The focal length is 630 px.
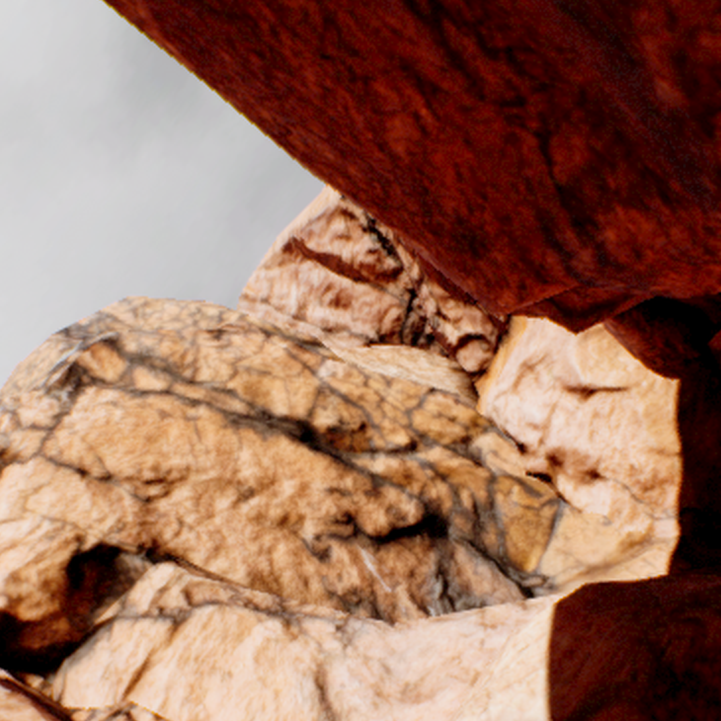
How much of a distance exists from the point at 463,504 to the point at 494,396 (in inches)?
194

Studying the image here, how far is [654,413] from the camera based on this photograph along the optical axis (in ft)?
65.1

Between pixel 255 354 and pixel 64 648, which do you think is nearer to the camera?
pixel 64 648

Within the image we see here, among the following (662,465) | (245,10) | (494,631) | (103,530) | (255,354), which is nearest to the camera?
(245,10)

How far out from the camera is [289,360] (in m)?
24.0

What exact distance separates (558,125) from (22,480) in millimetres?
18143

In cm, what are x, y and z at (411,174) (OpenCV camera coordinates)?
(26, -92, 347)

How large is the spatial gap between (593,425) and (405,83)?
19.5m

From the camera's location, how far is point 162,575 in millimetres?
15201

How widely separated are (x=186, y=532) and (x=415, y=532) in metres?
7.31

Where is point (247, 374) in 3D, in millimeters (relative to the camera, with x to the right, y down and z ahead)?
(-3956, 649, 22459)

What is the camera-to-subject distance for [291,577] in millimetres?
16924

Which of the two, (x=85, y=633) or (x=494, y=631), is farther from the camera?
(x=85, y=633)

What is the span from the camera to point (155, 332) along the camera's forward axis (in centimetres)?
2304

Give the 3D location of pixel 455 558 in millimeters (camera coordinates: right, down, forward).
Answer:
(3088, 6488, 19741)

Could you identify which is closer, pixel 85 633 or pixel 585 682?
pixel 585 682

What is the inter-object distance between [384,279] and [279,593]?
79.9ft

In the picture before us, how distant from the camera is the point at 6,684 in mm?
12544

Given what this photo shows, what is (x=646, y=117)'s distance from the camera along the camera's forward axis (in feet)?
7.58

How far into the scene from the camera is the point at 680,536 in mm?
18542

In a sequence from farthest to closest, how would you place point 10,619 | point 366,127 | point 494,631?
point 10,619, point 494,631, point 366,127

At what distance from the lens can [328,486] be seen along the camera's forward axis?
1985 cm

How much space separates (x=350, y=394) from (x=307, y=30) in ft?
67.5
